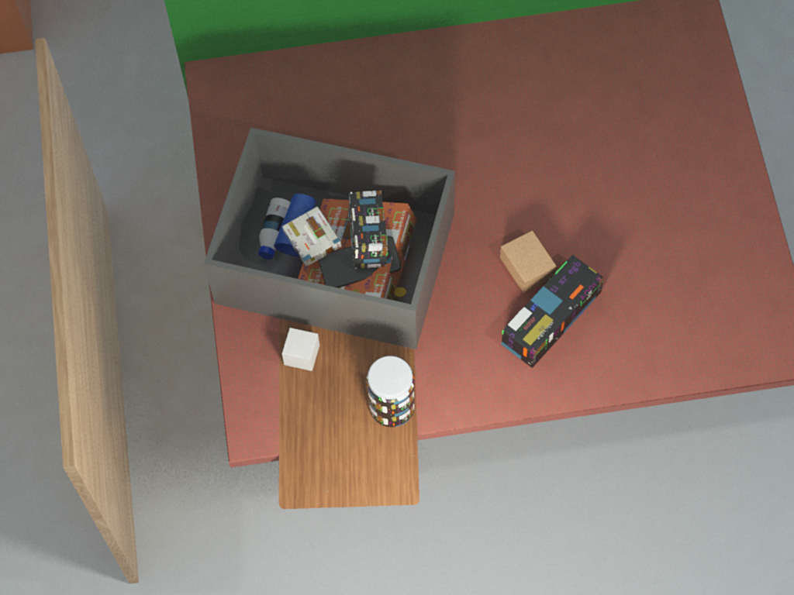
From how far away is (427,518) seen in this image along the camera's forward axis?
3707mm

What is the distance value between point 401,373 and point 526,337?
266 millimetres

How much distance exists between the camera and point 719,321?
3.236m

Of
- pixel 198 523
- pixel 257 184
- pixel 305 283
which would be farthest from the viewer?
pixel 198 523

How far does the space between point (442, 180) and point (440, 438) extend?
78.2cm

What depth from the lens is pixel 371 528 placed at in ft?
12.137

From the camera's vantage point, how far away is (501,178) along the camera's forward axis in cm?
338.3

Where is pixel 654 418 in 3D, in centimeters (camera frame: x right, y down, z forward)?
(57.2, 27.0, 379.7)

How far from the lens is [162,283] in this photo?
397.2 centimetres

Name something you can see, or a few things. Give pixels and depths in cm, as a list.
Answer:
- bottle (272,227): 328.9 cm

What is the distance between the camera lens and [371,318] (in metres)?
3.151

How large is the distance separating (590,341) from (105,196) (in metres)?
1.400

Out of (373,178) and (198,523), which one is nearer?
(373,178)

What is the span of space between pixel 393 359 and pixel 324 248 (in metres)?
0.267

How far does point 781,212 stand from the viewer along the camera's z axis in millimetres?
4017

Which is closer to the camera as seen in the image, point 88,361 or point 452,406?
point 452,406

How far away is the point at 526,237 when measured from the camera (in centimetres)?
326.9

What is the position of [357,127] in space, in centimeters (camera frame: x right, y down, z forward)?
(-7.9, -34.4, 344.2)
